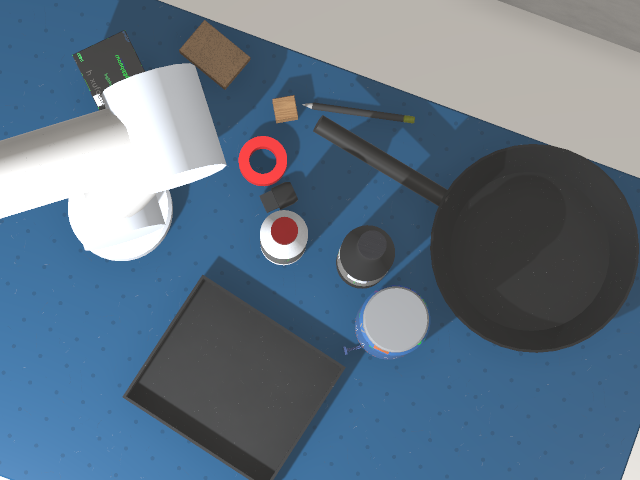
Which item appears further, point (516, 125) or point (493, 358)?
point (516, 125)

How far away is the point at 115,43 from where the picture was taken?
2.206m

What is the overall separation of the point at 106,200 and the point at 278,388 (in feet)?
1.214

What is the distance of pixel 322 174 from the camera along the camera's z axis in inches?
93.67

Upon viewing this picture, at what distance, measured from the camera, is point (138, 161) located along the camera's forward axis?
186.2 centimetres

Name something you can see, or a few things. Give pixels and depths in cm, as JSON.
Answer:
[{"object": "jar", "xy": [392, 322], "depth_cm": 222.2}, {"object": "tray", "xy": [234, 382], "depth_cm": 235.0}]

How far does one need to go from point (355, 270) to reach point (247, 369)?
21.5 centimetres

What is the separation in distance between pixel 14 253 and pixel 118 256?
127mm

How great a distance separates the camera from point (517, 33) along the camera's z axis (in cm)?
324.3

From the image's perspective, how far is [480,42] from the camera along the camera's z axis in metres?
3.240

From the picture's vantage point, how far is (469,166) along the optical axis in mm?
2339

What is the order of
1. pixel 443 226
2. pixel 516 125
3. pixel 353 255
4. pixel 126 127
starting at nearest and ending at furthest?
pixel 126 127, pixel 353 255, pixel 443 226, pixel 516 125

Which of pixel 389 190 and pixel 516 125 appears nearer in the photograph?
pixel 389 190

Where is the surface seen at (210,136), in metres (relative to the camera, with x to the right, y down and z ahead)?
(-0.101, -0.095, 1.876)

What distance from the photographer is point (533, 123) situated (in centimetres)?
323.0

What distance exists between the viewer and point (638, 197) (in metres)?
2.387

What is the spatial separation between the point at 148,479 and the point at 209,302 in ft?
0.704

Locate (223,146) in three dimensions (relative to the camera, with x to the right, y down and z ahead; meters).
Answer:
(-0.113, -0.109, 2.379)
